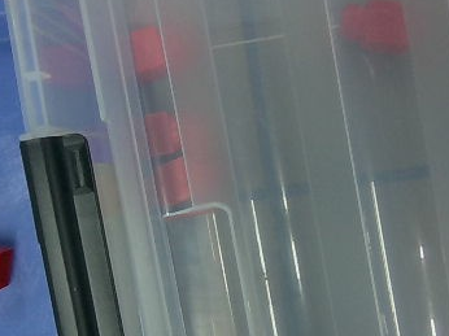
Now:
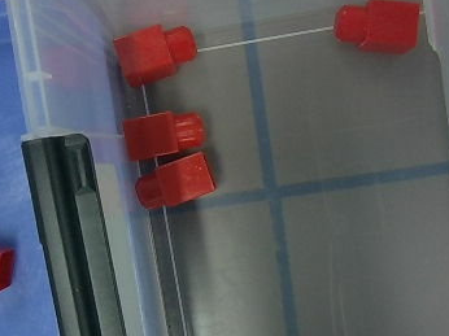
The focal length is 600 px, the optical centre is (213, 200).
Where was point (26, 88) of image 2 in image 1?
[24, 88]
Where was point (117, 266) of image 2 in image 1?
[115, 266]
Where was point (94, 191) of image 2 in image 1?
[92, 190]
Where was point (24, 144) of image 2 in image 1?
[22, 144]
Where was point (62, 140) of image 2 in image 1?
[61, 140]
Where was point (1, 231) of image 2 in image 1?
[0, 230]
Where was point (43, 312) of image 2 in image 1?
[42, 311]
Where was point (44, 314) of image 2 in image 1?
[43, 314]
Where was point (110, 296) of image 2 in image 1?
[109, 296]
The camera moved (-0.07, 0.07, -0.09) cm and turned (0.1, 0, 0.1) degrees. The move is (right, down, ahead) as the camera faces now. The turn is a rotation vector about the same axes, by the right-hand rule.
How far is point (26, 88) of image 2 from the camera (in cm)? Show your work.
Match in image 1: (24, 88)
Lens distortion: small
With the camera's turn undone = (24, 88) rotated by (-0.1, 0, -0.1) degrees = (24, 89)
Parallax in x = 24 - 26 = -2 px, too small to triangulate
Depth ~ 31.4 cm
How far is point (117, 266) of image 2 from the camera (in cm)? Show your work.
Match in image 1: (115, 266)
Lens distortion: small
With the camera's turn undone = (115, 266) rotated by (-0.1, 0, -0.1) degrees = (115, 267)
Parallax in x = 115 - 117 = -2 px, too small to triangulate
Depth ~ 34.8 cm
